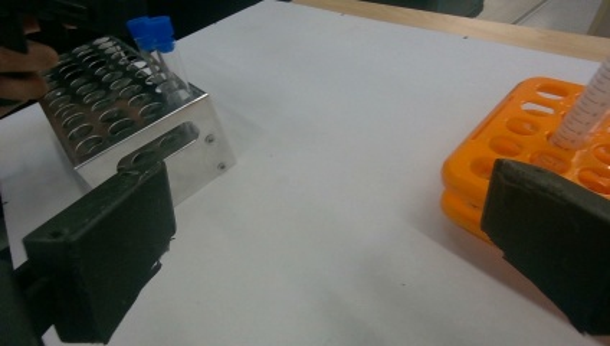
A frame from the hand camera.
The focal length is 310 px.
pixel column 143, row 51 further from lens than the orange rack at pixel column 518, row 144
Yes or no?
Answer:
yes
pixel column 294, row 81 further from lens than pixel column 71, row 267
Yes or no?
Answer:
yes
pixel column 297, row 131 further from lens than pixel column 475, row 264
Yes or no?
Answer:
yes
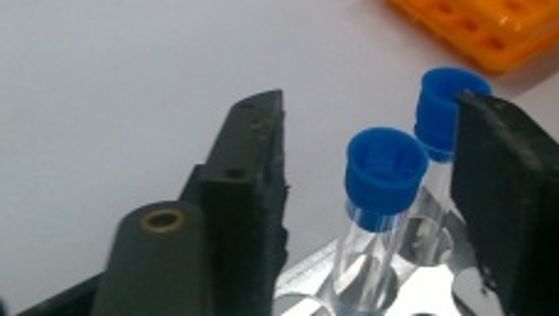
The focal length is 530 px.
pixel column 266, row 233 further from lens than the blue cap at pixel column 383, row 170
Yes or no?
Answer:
no
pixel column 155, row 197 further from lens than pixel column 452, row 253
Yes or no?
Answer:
yes
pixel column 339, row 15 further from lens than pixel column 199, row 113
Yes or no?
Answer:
yes
